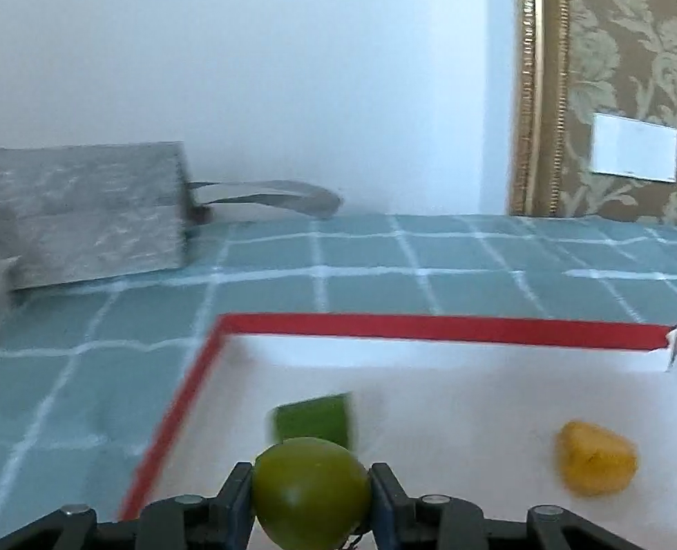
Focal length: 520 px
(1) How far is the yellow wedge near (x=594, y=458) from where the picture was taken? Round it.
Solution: 0.21 m
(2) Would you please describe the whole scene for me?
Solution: A black gripper is holding a round green object above a white surface with a red border, where a green piece and a yellow piece are lying. Beneath it is a blue-green cloth with pale crossing lines, and a grey object with a strap sits at the left. Behind are a pale wall and a gold-framed panel with a floral pattern.
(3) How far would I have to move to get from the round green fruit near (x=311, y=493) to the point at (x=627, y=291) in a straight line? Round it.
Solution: 0.43 m
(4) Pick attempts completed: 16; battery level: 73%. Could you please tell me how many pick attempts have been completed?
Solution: 16 pick attempts have been completed.
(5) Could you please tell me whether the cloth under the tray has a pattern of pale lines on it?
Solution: Yes, it does.
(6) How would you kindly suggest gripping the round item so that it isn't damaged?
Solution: Gently, with light, even pressure.
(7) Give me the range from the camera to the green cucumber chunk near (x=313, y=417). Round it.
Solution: 0.22 m
